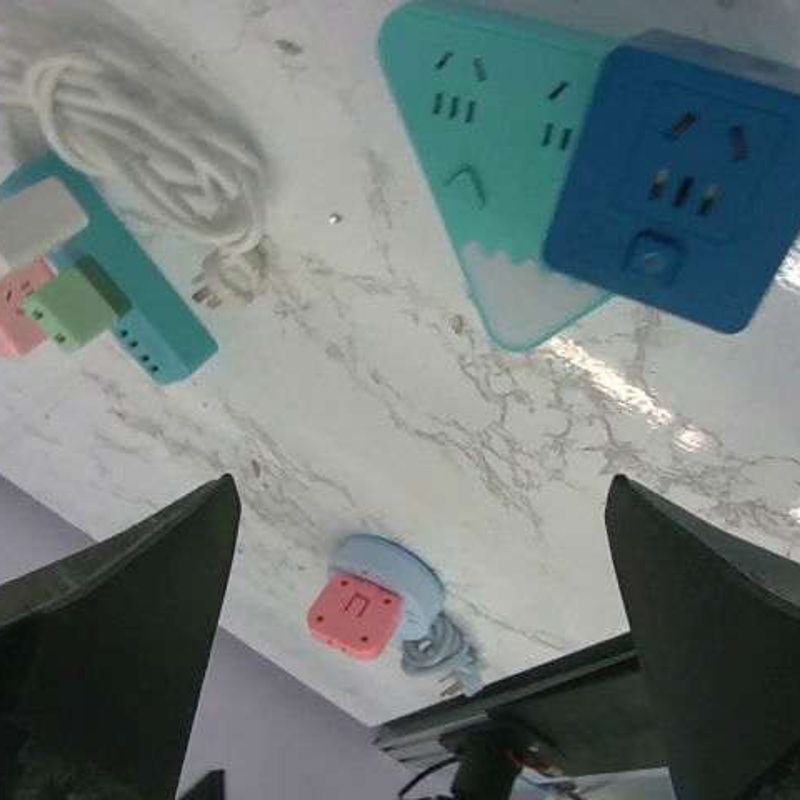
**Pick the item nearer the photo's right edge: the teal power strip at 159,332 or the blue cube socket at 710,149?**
The blue cube socket.

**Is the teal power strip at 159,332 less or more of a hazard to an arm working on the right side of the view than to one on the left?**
Less.

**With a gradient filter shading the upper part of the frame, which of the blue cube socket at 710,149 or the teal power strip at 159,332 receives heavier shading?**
The blue cube socket.

